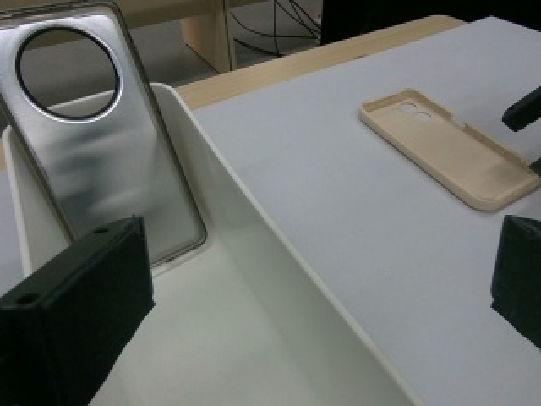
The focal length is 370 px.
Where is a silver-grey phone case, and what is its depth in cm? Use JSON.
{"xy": [102, 154], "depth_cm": 22.6}
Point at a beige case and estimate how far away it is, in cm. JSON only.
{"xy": [477, 168], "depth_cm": 32.7}
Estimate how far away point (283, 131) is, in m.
0.368
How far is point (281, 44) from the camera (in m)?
2.061
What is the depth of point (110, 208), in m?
0.231
